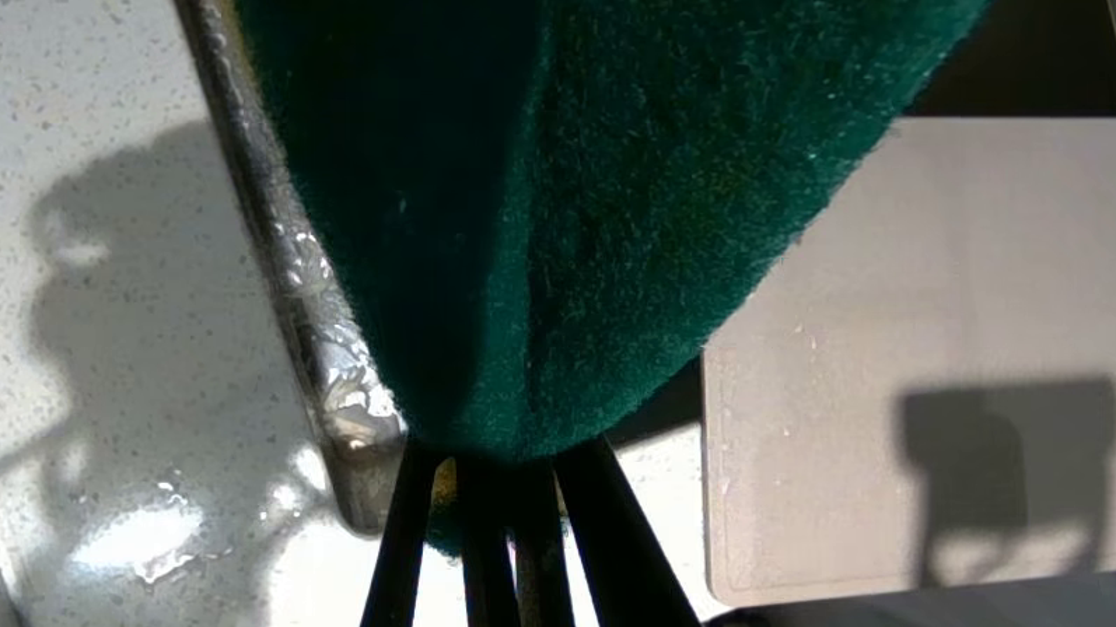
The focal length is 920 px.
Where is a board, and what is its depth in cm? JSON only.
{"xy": [983, 332], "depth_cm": 41.9}
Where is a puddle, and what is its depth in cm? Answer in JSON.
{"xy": [143, 542], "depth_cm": 41.8}
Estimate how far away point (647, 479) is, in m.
0.465
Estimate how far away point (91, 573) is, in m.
0.416
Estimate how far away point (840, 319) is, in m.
0.406
